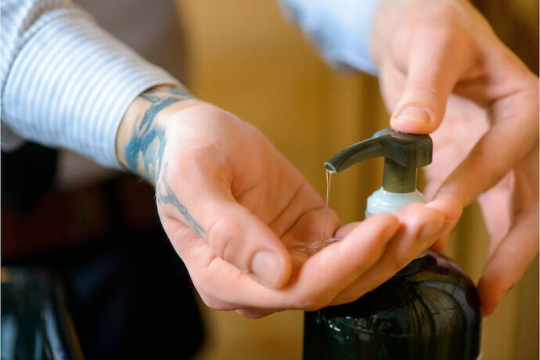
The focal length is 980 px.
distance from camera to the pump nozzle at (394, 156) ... 433 mm
